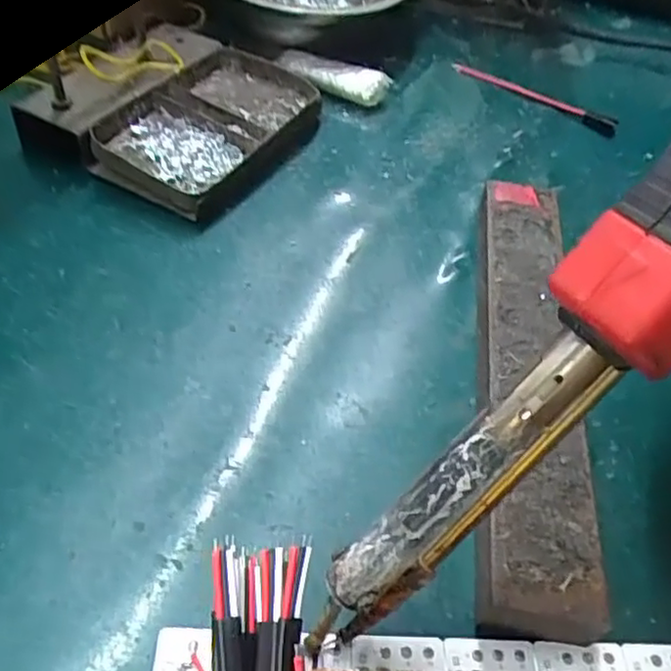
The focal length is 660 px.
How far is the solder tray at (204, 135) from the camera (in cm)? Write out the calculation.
Edges: (126, 190), (283, 68)
Real span ≈ 9.6 cm
Span in the image = √((283 - 126)² + (190 - 68)²) = 199 px
Distance = focal length · real span / span in the image = 660 · 9.6 / 199 = 31.8 cm
